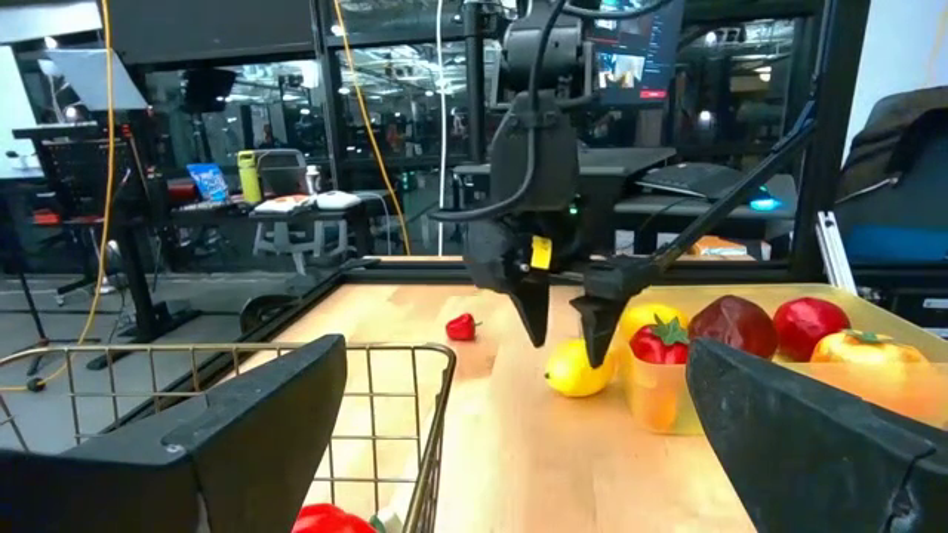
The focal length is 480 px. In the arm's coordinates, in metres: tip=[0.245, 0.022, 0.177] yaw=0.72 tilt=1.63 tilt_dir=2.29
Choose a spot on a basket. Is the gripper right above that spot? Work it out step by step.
Basket: at (357, 459)
Going straight down, the gripper lands: below the picture
Gap right in the picture ≈ -0.115 m
Gap up in the picture ≈ 0.225 m
Picture right, in the arm's axes = (cos(yaw), sin(yaw)) = (cos(0.72), sin(0.72)) = (0.752, 0.659)
Picture up, in the arm's axes = (-sin(yaw), cos(yaw)) = (-0.659, 0.752)
Move = gap right × picture right + gap up × picture up = -0.115 × (0.752, 0.659) + 0.225 × (-0.659, 0.752) = (-0.235, 0.093) m
New position = tip + move = (0.245, 0.022) + (-0.235, 0.093) = (0.010, 0.115) m
Distance to move = √((-0.235)² + 0.093²) = 0.253 m
Lined up (within 0.02 m)? 0.253 ≥ 0.02, so no
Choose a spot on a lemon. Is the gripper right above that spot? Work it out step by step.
Lemon: at (578, 379)
Going straight down, the gripper lands: below the picture
Gap right in the picture ≈ 0.073 m
Gap up in the picture ≈ 0.296 m
Picture right, in the arm's axes = (cos(yaw), sin(yaw)) = (cos(0.72), sin(0.72)) = (0.752, 0.659)
Picture up, in the arm's axes = (-sin(yaw), cos(yaw)) = (-0.659, 0.752)
Move = gap right × picture right + gap up × picture up = 0.073 × (0.752, 0.659) + 0.296 × (-0.659, 0.752) = (-0.140, 0.271) m
New position = tip + move = (0.245, 0.022) + (-0.140, 0.271) = (0.105, 0.293) m
Distance to move = √((-0.140)² + 0.271²) = 0.305 m
Lined up (within 0.02 m)? 0.305 ≥ 0.02, so no
